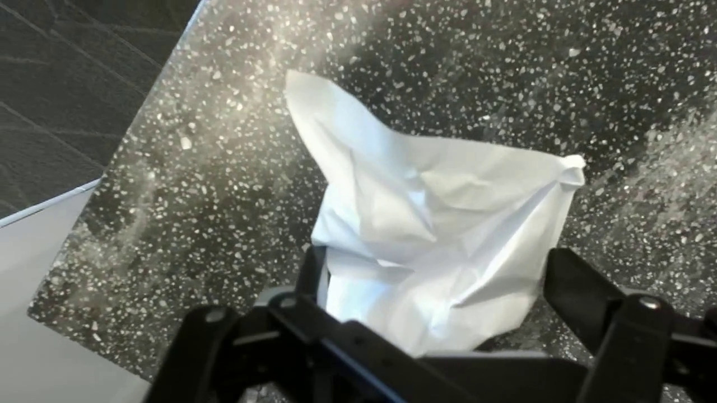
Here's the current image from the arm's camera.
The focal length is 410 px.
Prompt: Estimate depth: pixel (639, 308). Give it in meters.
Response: 0.11 m, roughly.

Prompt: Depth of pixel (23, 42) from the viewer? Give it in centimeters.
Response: Pixel (23, 42) sits about 99 cm away.

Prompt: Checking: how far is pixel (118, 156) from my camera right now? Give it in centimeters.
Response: Around 19 cm.

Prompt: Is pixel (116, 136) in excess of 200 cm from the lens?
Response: no

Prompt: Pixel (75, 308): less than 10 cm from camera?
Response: no

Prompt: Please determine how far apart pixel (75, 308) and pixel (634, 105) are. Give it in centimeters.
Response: It's about 28 cm.

